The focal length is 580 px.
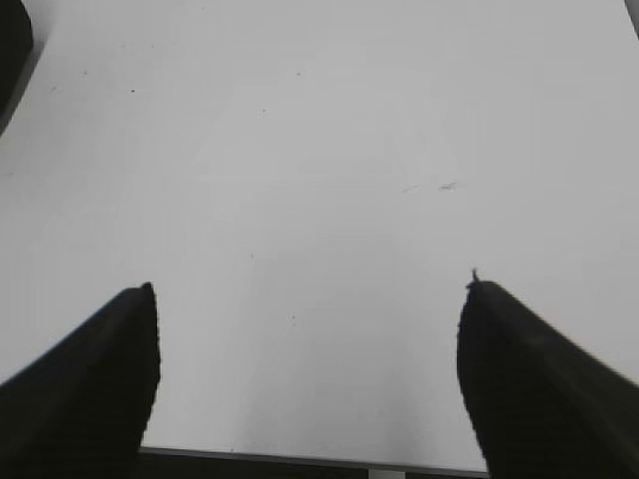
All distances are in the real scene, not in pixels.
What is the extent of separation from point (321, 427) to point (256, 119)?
224 millimetres

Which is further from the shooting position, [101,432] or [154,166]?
[154,166]

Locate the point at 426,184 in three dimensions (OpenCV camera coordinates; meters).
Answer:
(0.075, -0.038, 0.407)

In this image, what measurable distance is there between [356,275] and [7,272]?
0.215 meters

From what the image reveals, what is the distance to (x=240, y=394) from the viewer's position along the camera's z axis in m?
0.333

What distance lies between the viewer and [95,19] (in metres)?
0.473

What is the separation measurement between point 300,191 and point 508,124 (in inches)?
6.63

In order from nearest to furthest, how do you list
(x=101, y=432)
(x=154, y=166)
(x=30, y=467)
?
(x=30, y=467) → (x=101, y=432) → (x=154, y=166)

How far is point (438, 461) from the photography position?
1.051ft

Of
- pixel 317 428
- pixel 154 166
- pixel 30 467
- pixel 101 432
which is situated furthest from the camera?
pixel 154 166

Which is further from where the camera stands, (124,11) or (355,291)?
(124,11)

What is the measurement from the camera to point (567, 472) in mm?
79

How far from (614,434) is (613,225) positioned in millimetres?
365

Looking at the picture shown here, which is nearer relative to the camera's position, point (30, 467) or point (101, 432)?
point (30, 467)

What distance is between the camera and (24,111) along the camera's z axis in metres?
0.424

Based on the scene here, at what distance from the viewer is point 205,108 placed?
0.433m

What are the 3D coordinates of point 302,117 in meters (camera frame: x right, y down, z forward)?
(-0.012, -0.092, 0.433)

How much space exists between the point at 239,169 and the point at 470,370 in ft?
1.030

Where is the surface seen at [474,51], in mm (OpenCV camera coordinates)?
(127, -154, 473)

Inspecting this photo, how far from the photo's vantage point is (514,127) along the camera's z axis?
0.435m

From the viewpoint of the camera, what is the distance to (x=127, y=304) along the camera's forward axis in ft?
0.349

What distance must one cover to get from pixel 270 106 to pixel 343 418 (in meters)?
0.233

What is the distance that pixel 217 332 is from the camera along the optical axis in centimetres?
35.0
